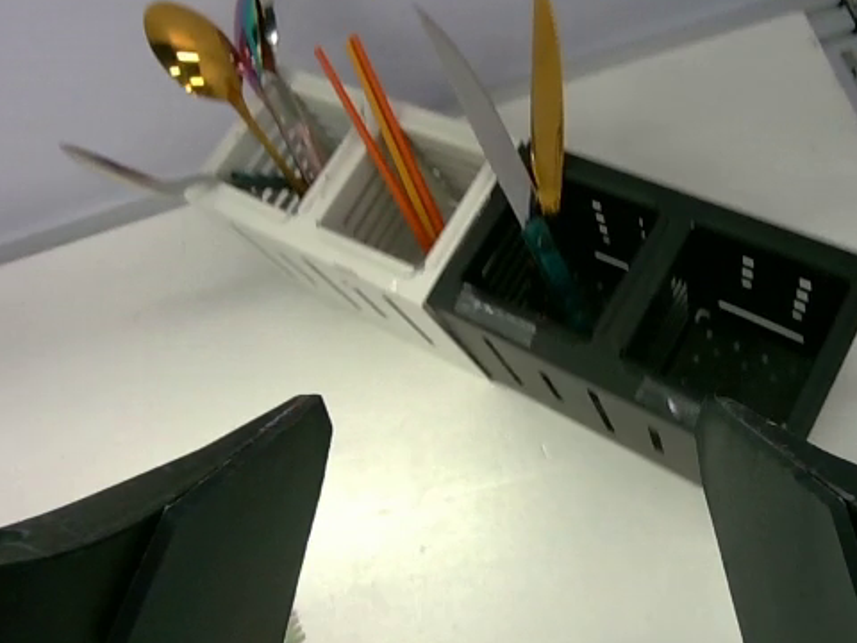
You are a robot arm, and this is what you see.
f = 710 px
Input: Seen from the wrist camera, is moving the gold spoon at (190, 47) toward the gold utensil at (547, 106) a move to the right or to the left?
Output: right
Input: With the gold utensil at (547, 106) as the goal, is the required motion of the black container at (711, 299) to the left or to the right in the image?
Output: left
Input: For moving the gold utensil at (547, 106) to the black container at (711, 299), state the direction in the image: up or down.
Output: down
Input: Measured from the gold spoon at (190, 47), is the black container at (711, 299) up or down in the camera frame?
Output: down
